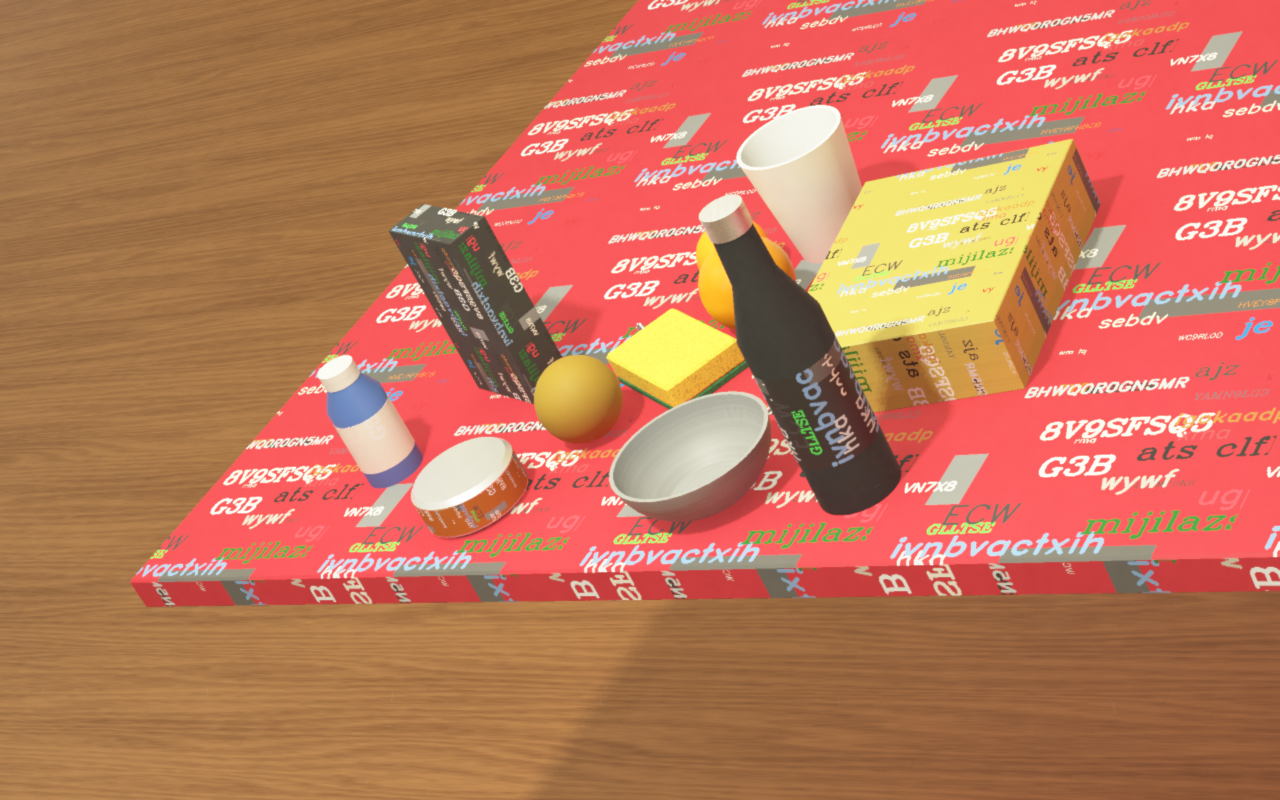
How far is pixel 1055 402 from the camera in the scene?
1.820m

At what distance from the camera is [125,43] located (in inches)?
232.08

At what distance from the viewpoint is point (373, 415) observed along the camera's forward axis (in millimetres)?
2116

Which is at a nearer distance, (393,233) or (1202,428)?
(1202,428)

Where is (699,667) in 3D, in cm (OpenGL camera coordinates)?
(6.5, -29.3, -299.1)

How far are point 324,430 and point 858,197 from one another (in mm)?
514

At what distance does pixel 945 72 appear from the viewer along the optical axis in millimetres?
2315

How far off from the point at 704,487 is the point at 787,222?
0.340 meters

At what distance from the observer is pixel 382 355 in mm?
2349

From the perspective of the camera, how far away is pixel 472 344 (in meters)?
2.164

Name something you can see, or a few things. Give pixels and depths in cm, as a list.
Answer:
- box (477, 299): 209.7 cm
- can (469, 487): 200.9 cm

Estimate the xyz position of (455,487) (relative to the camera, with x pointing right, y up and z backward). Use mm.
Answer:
(-136, -65, -2018)

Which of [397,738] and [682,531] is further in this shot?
[397,738]

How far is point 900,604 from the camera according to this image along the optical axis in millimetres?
2921

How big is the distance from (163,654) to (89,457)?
704 millimetres

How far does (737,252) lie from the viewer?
173.5cm

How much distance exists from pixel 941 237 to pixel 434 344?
21.41 inches

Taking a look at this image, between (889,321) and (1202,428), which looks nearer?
(1202,428)
